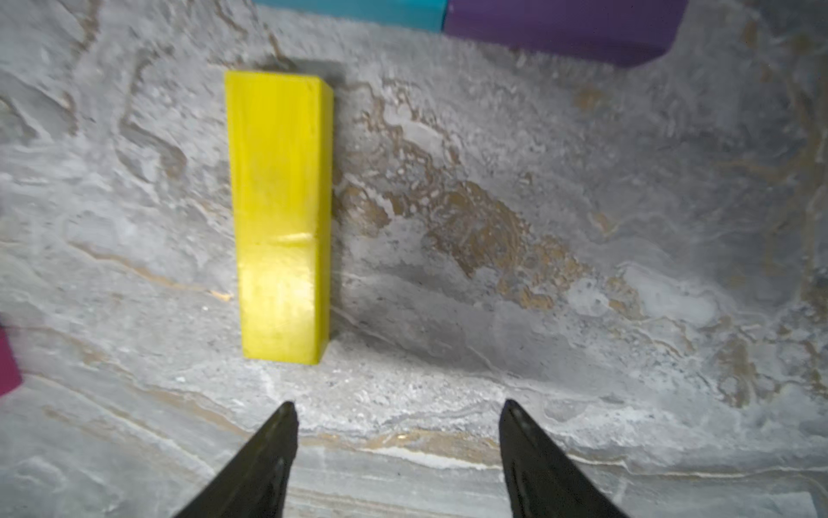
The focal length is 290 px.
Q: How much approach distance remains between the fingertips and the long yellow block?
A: 26 mm
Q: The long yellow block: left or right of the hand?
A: left
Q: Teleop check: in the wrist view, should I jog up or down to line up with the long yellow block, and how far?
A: 56 mm up
